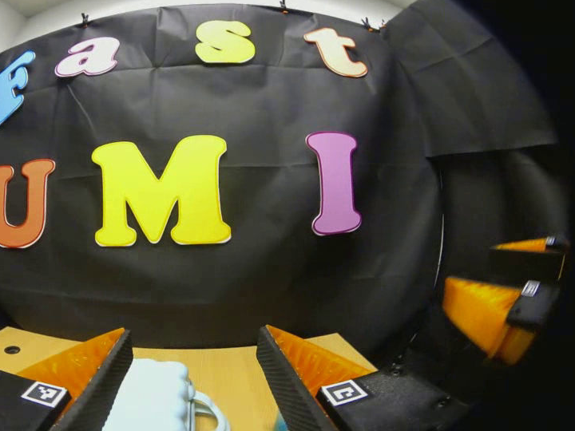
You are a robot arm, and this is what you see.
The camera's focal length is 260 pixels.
Estimate the distance from the camera to the point at (216, 258). [cm]
=> ~54.7 cm.
Assess if the point at (234, 153) is at a larger distance from the camera than the point at (332, 112). (Y/N)
=> N.
From where the camera is, is the point at (356, 294) the more distant one compared to the point at (196, 91)? (Y/N)
=> Y.
